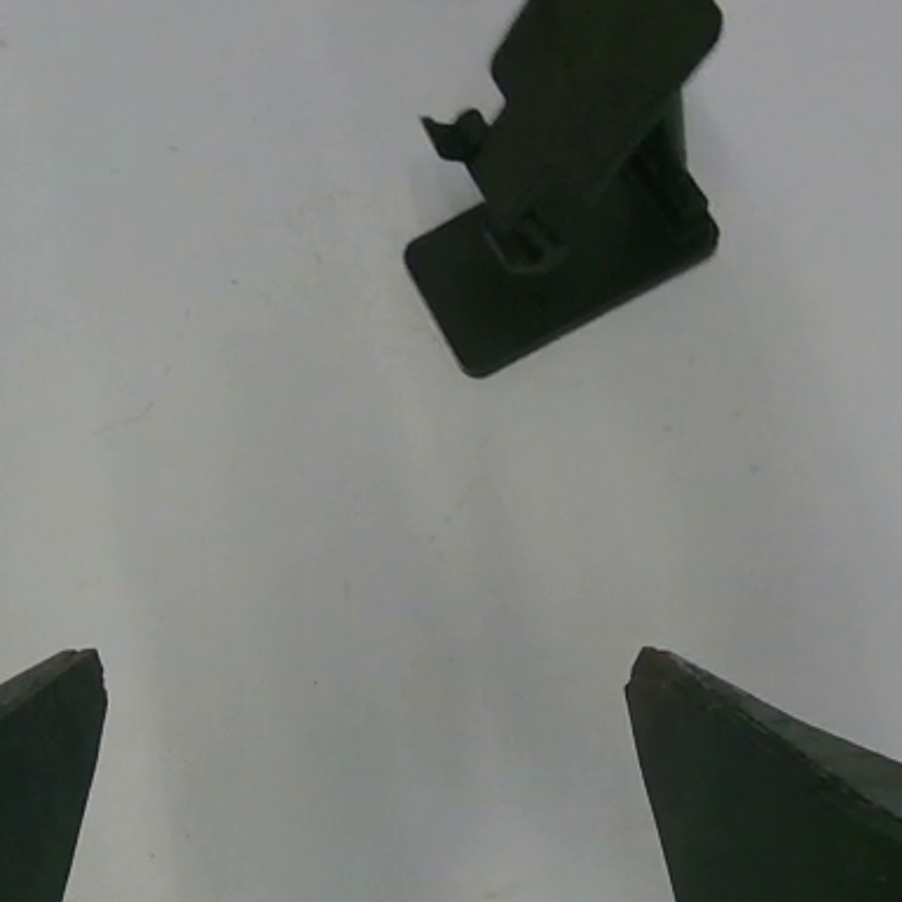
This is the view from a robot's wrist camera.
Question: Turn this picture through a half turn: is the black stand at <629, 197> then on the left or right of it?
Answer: Left.

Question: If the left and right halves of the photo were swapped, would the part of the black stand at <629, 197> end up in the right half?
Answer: No.

